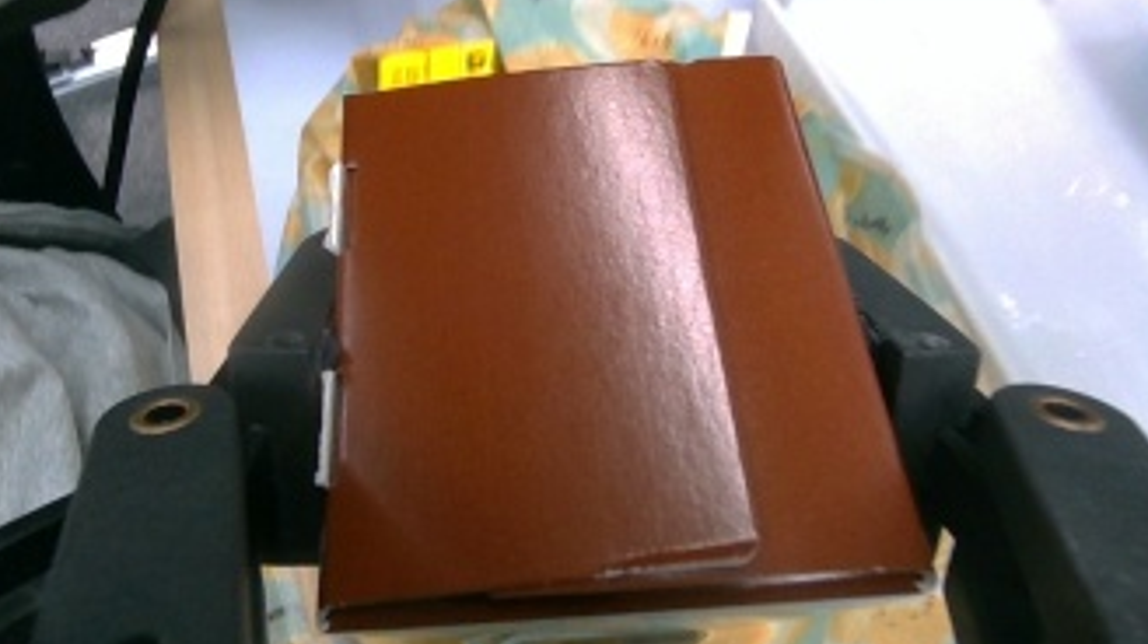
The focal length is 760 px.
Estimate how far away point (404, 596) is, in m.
0.069
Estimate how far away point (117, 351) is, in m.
0.344
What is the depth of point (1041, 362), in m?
0.287
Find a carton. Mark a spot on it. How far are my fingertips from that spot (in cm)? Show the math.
Where the fingertips would meet: at (586, 297), depth ≈ 11.2 cm
Carton: at (575, 341), depth ≈ 8.0 cm
Forward = object depth - fingertip depth = 8.0 - 11.2 = -3.2 cm
Right of the fingertips ≈ -0.4 cm
Down from the fingertips ≈ 0.3 cm
Distance = sqrt(forward^2 + right^2 + down^2) = sqrt((-3.2)^2 + (-0.4)^2 + 0.3^2) = 3.2 cm
